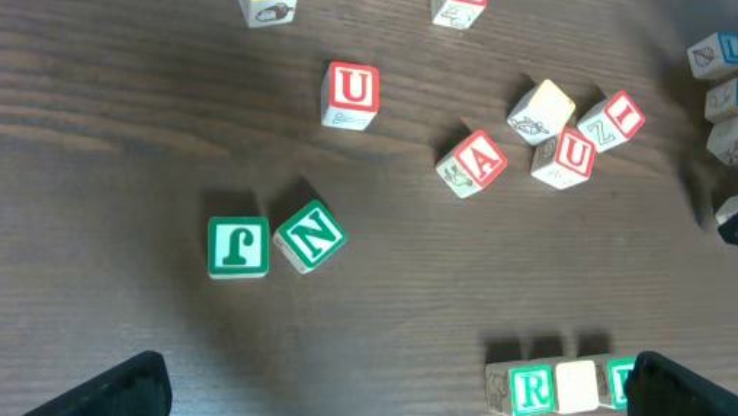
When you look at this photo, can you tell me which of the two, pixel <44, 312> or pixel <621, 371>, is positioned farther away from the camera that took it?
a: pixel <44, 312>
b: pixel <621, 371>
b: pixel <621, 371>
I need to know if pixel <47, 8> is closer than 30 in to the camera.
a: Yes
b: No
a: Yes
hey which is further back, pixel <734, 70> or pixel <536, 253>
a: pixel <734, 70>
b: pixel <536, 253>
a: pixel <734, 70>
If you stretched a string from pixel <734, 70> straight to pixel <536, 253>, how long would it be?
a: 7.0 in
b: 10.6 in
b: 10.6 in
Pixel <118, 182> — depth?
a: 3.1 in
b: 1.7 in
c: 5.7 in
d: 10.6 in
d: 10.6 in
